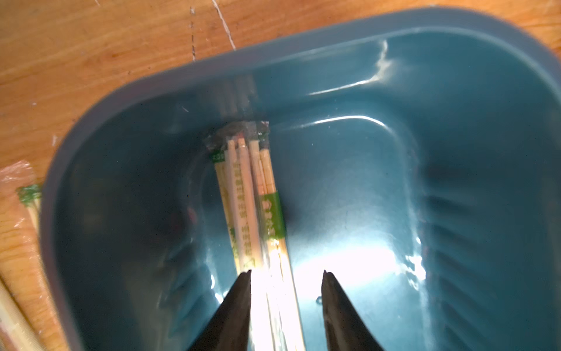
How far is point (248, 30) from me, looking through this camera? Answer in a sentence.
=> Looking through the camera, point (248, 30) is about 4.3 in away.
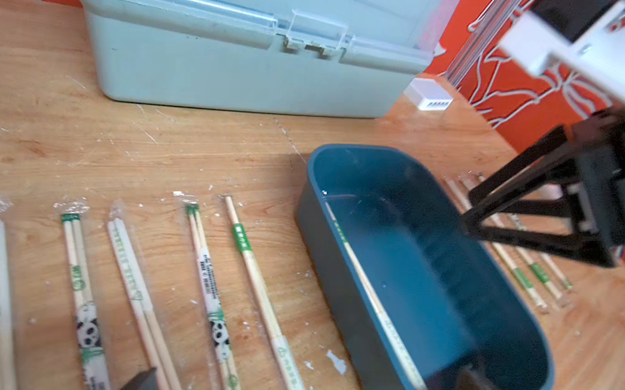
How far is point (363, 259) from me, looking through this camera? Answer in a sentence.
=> Looking through the camera, point (363, 259) is about 12.4 in away.
